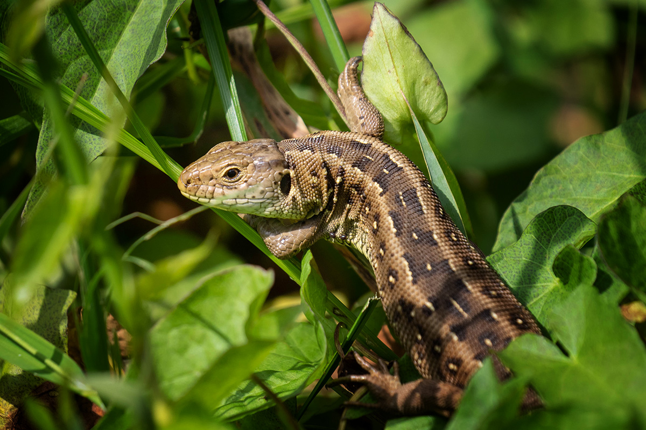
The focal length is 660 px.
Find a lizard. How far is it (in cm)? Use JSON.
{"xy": [390, 239], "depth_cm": 9.7}
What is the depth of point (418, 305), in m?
0.090
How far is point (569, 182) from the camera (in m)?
0.101
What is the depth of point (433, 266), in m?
0.091
